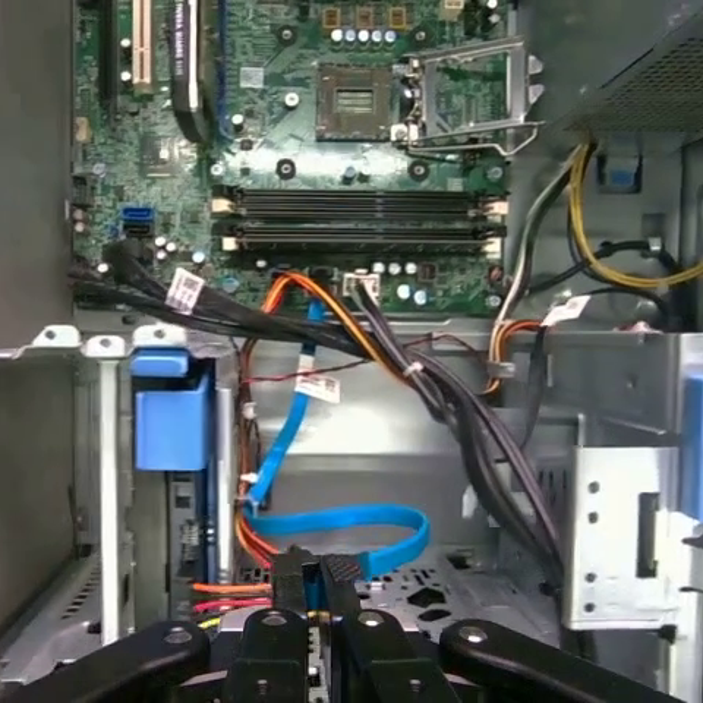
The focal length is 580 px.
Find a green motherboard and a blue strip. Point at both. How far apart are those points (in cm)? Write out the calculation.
Green motherboard: at (302, 182), depth: about 32.9 cm
Blue strip: at (377, 563), depth: about 17.2 cm
Offset across the image: about 16.1 cm
Depth offset = 32.9 - 17.2 = 15.7 cm
Straight-line distance = sqrt(offset across the image^2 + depth offset^2) = sqrt(16.1^2 + 15.7^2) = 22.5 cm
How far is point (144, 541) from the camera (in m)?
0.198
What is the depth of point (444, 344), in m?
0.337
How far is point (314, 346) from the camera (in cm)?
29.0
